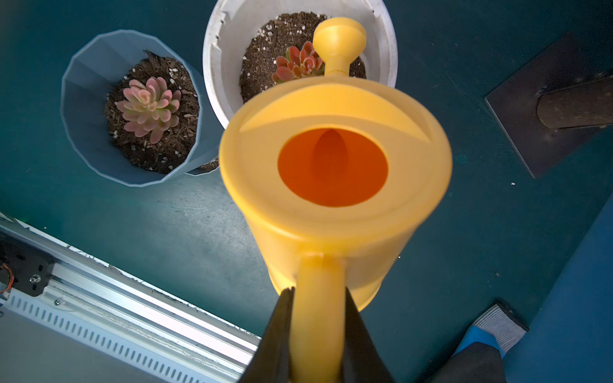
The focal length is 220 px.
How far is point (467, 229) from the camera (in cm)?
35.6
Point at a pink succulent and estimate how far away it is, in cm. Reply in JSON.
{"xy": [150, 104], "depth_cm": 22.6}
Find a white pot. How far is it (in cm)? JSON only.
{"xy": [237, 19], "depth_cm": 19.4}
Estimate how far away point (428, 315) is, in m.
0.374
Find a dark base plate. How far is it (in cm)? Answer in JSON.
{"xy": [541, 142], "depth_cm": 33.7}
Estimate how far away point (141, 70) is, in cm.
24.7
